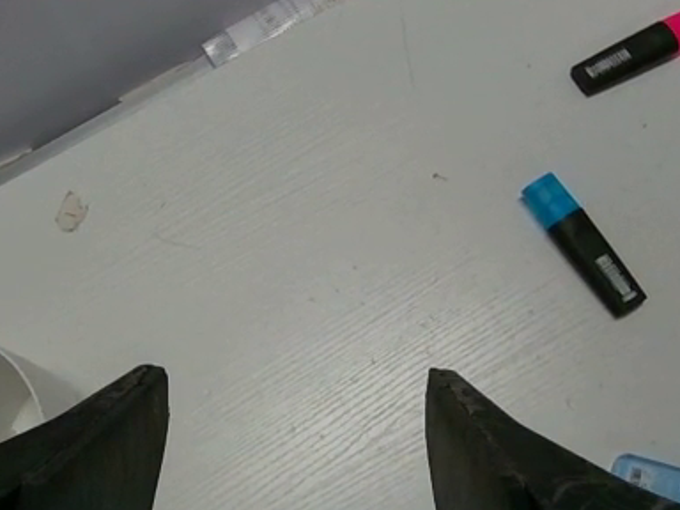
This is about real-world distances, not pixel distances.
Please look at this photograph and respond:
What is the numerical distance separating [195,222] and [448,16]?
0.250 metres

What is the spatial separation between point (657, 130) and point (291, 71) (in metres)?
0.269

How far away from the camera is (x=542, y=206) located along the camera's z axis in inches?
18.59

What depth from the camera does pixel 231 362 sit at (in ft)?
1.505

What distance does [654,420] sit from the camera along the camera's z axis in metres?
0.430

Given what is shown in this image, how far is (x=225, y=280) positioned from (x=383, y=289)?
0.109 meters

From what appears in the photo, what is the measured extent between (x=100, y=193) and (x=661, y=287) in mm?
396

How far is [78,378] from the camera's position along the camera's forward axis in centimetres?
46.0

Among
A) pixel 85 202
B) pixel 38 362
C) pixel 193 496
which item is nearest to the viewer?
pixel 193 496

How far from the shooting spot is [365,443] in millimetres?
434

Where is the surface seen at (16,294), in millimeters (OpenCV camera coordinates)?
(-230, 28, 485)

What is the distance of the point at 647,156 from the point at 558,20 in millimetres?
127

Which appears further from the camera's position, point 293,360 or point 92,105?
point 92,105

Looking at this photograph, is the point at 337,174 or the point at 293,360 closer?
the point at 293,360

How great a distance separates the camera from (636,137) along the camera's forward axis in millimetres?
502

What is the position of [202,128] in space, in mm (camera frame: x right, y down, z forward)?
(-103, -94, 525)

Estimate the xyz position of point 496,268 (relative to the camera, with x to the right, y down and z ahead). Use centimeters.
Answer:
(10.5, 1.0, 47.2)

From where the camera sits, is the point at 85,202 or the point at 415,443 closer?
the point at 415,443

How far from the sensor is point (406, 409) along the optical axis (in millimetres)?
441

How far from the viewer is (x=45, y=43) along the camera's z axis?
48.3cm

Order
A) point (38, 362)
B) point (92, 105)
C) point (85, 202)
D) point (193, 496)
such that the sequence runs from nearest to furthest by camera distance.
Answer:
1. point (193, 496)
2. point (38, 362)
3. point (85, 202)
4. point (92, 105)

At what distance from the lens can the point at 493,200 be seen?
491mm

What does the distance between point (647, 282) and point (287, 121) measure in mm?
275
